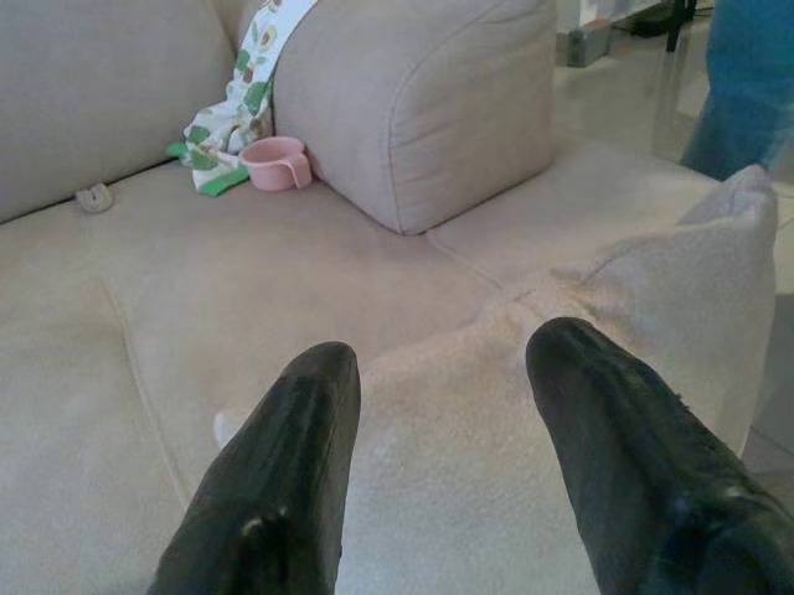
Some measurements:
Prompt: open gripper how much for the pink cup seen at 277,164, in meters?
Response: Approximately 0.070 meters

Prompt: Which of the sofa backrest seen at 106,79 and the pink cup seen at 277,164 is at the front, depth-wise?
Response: The pink cup

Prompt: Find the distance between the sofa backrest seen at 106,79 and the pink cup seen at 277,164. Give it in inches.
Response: Approximately 11.9 inches

